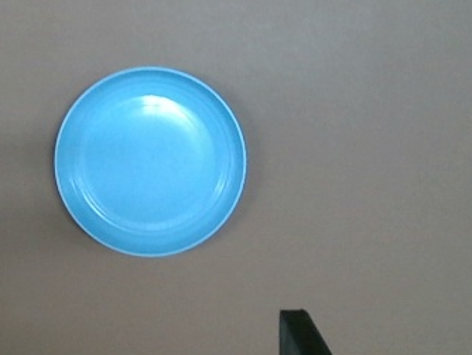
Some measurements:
Can I get the width of the blue plate (centimeters)? Use a full sentence.
The width of the blue plate is 19.8 centimetres.
From where this photo was taken, how far away is the blue plate (centimeters)? Use a full sentence.
From the viewpoint of this photo, the blue plate is 58.1 centimetres away.
